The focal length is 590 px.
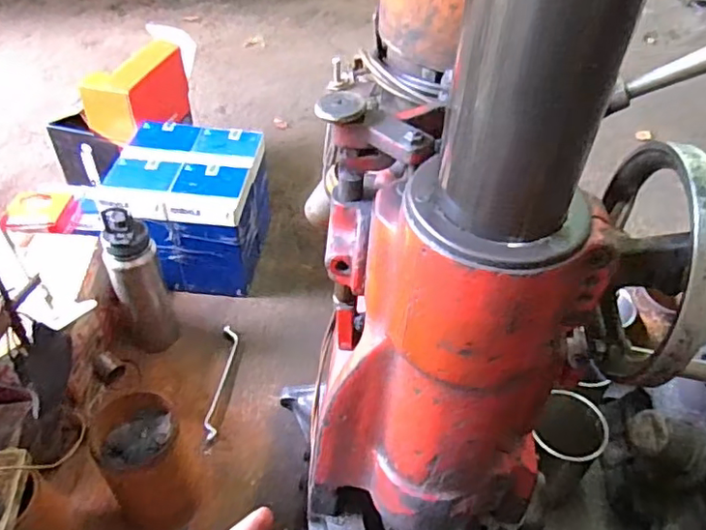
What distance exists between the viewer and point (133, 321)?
0.96m

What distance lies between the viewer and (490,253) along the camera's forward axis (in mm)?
261

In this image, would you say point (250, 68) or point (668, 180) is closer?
point (668, 180)

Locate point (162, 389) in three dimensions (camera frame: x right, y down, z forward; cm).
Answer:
(-31.2, 20.4, 97.2)

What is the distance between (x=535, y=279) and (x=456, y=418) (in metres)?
0.12

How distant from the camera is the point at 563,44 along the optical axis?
0.21m

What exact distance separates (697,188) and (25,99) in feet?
5.52

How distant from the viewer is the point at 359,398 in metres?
0.40

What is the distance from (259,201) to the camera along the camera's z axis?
1.15 m

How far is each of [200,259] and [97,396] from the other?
0.28 meters

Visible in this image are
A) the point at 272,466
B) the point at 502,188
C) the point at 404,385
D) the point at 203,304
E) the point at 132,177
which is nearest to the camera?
the point at 502,188

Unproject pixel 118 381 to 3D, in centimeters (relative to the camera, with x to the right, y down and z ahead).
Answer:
(-38.7, 19.2, 97.8)

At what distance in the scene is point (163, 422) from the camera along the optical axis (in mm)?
731

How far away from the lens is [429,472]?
1.297 ft

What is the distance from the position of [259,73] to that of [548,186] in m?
1.59

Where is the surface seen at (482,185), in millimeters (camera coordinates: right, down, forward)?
(56, -34, 256)

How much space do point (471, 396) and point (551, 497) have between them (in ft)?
2.04

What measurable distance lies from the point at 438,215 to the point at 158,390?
0.82m

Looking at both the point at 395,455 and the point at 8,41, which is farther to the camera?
the point at 8,41

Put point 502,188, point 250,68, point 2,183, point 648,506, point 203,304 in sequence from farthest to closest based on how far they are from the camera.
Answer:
point 250,68, point 2,183, point 203,304, point 648,506, point 502,188

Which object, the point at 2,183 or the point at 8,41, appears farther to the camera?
the point at 8,41

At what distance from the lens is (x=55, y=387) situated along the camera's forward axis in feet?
2.58

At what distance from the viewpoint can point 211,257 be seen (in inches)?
42.11
